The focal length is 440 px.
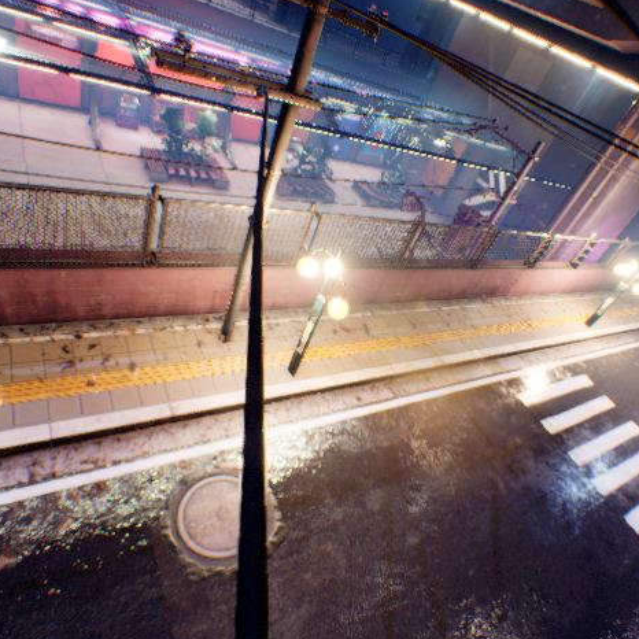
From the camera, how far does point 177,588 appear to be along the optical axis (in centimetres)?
504

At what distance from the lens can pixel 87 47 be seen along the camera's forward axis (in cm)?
2391

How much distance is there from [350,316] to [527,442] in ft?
14.7

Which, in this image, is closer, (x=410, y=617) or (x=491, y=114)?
(x=410, y=617)

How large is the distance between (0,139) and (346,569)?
79.4 feet

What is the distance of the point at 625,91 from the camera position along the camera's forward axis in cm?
2531

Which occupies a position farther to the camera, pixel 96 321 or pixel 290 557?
pixel 96 321

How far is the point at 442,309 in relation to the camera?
11.0 m

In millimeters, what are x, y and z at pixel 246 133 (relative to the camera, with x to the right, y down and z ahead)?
(-4777, -12552, 30222)

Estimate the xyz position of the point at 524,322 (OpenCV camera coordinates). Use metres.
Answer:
(5.86, 0.10, 11.89)

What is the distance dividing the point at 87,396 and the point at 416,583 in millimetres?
5043

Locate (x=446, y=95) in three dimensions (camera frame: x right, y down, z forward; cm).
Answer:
(983, -1716, 3253)

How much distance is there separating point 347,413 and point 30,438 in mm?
4409

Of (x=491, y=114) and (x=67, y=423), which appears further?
(x=491, y=114)

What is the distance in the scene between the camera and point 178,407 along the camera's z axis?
6.51 m

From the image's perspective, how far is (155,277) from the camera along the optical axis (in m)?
7.08

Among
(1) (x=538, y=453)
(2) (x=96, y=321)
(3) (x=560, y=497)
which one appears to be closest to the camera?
(2) (x=96, y=321)

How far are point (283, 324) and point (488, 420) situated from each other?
4.59 metres

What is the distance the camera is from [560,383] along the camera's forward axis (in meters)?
10.6

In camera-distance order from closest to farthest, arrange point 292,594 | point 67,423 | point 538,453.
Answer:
point 292,594, point 67,423, point 538,453

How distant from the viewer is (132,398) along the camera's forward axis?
21.0 feet

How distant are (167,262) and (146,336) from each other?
1.27 meters

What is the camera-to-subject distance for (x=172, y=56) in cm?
464
